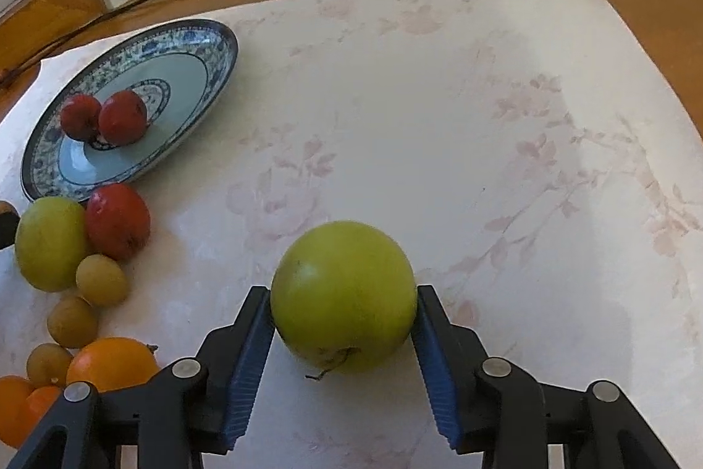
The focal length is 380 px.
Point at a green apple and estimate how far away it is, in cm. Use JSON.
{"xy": [345, 280], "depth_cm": 9.4}
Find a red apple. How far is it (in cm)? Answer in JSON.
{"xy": [118, 219], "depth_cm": 14.3}
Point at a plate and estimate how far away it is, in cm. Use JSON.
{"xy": [180, 63], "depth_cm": 24.4}
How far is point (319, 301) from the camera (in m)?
0.093
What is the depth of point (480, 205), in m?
0.148
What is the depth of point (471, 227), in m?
0.144
